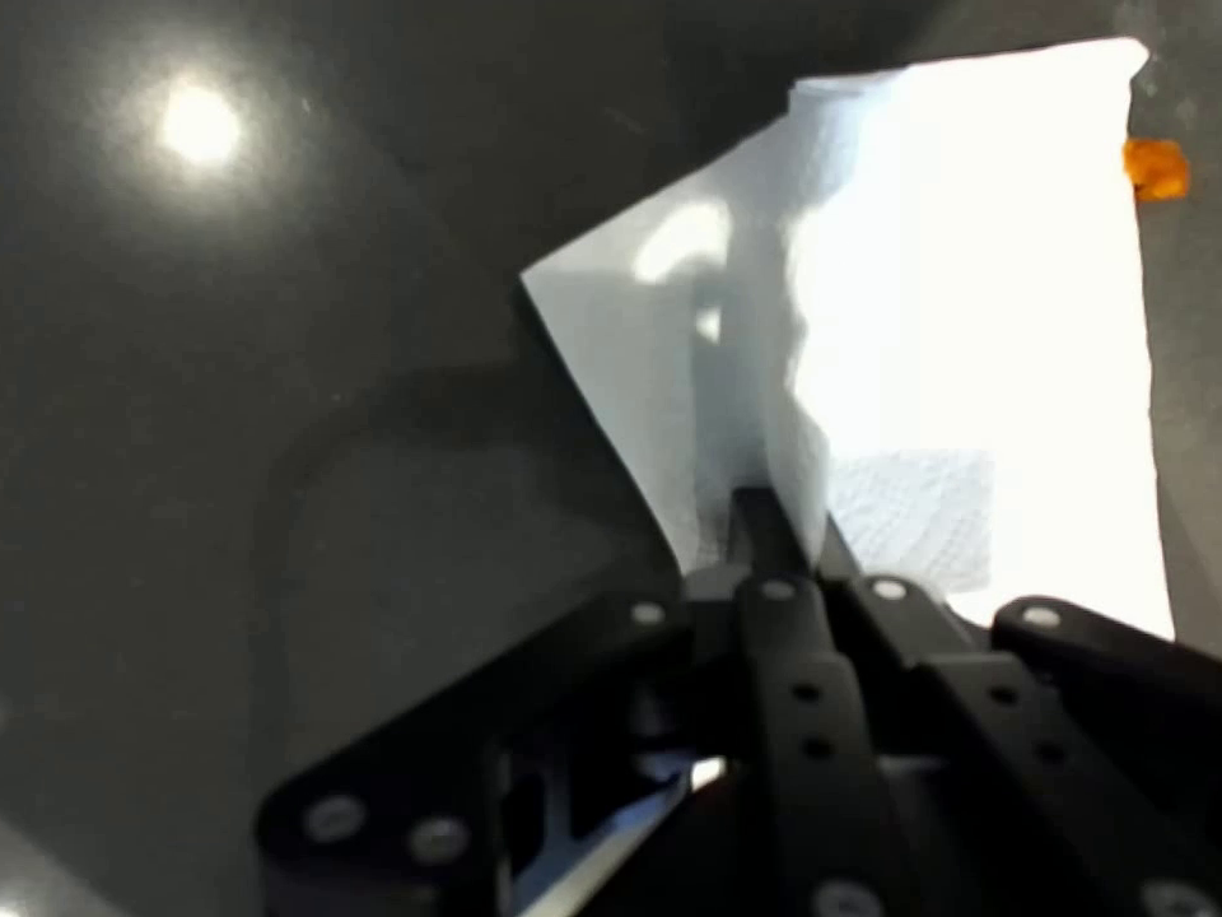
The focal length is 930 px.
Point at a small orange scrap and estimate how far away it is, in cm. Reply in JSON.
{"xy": [1161, 172], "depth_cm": 16.7}
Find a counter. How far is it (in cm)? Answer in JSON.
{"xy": [120, 535], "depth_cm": 16.0}
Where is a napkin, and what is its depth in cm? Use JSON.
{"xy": [1022, 306], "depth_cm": 16.3}
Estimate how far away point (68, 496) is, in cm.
15.8
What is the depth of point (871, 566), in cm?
17.2
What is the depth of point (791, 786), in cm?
8.4
